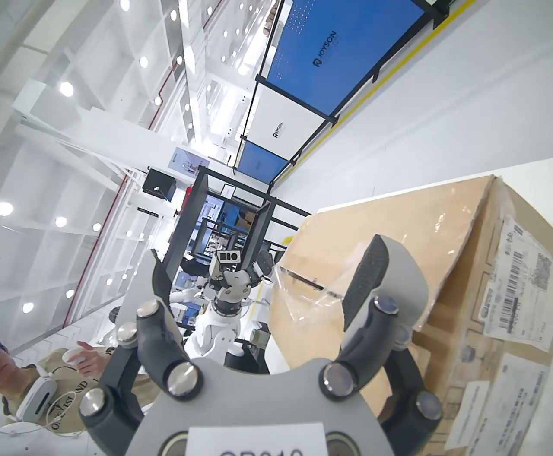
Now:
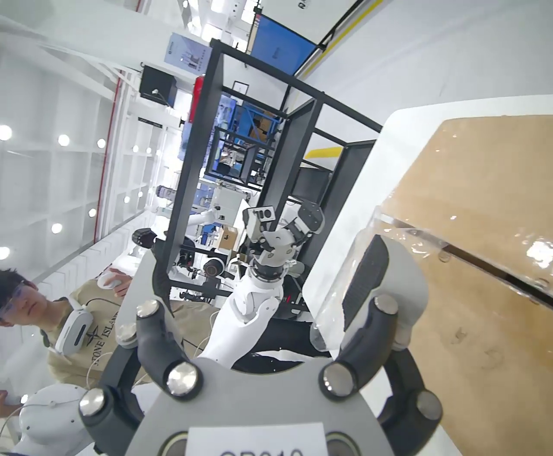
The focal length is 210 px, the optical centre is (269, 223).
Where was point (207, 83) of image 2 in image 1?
[194, 189]
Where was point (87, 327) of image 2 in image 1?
[50, 396]
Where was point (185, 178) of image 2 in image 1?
[169, 256]
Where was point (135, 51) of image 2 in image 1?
[143, 157]
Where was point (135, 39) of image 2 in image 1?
[147, 149]
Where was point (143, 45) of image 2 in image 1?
[153, 153]
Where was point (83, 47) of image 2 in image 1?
[101, 149]
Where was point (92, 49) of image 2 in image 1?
[109, 152]
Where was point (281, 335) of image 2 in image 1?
hidden
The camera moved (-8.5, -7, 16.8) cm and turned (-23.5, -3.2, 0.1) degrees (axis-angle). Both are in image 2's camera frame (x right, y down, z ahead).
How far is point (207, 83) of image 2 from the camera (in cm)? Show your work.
Same point in image 1: (194, 189)
Lens distortion: too large to triangulate
Depth by eye ≈ 54.9 cm
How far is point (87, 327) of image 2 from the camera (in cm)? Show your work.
Same point in image 1: (50, 396)
Lens distortion: too large to triangulate
Depth by eye ≈ 66.9 cm
